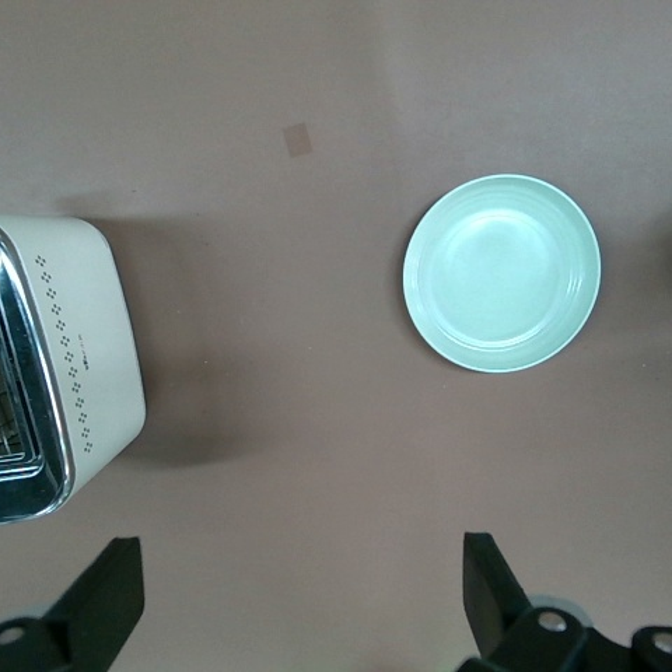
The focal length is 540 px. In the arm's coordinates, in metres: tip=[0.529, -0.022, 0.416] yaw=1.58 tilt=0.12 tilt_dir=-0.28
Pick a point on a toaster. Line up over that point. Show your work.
Toaster: at (72, 352)
Going straight down, the gripper lands at: (344, 319)
Error right in the image ~ -0.223 m
Error up in the image ~ 0.000 m
Image right, in the arm's axes = (cos(yaw), sin(yaw)) = (cos(1.58), sin(1.58)) = (-0.009, 1.000)
Image up, in the arm's axes = (-sin(yaw), cos(yaw)) = (-1.000, -0.009)
Move = error right * image right + error up * image up = -0.223 * (-0.009, 1.000) + 0.000 * (-1.000, -0.009) = (0.002, -0.223) m
Target = tip + move = (0.529, -0.022) + (0.002, -0.223) = (0.531, -0.245) m
Distance to move = sqrt(0.002**2 + (-0.223)**2) = 0.223 m
Lined up before the move (within 0.02 m)? 0.223 >= 0.02, so no
